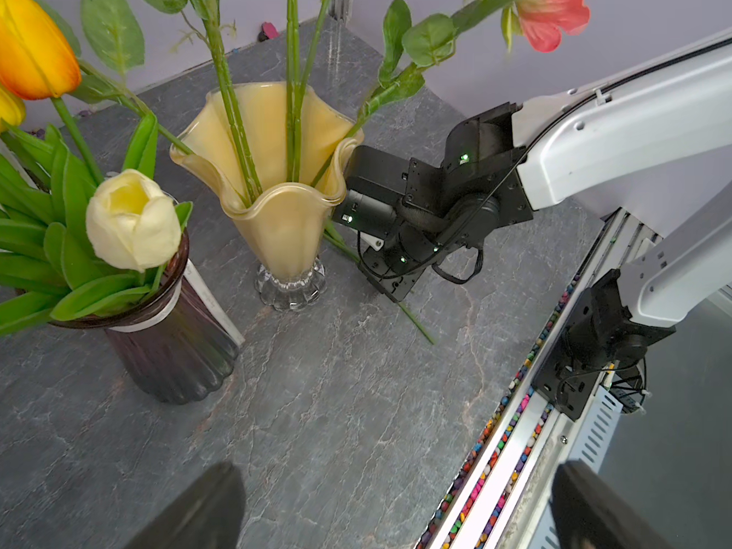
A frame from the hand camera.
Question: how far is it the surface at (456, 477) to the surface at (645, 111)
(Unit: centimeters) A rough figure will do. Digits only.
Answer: 38

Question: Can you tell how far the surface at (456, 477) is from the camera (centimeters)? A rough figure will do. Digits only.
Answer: 42

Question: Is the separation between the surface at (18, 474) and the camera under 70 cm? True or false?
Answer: True.

